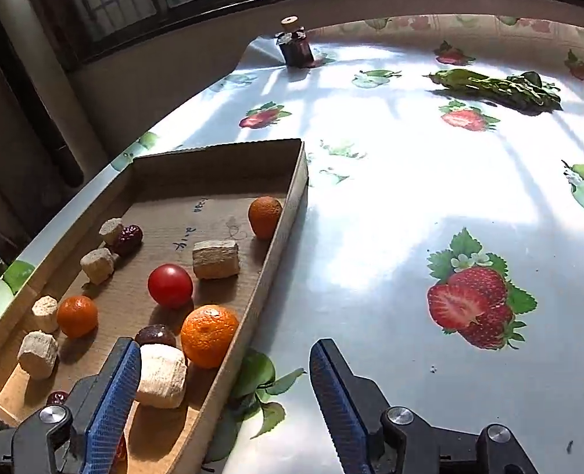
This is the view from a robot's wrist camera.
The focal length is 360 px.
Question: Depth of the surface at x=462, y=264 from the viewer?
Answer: The camera is 22.1cm from the surface at x=462, y=264.

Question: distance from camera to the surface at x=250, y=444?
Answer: About 16.0cm from the camera.

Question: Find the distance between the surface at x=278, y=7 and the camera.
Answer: 115.6cm.

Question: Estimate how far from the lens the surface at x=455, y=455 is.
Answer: 6.9cm, roughly.

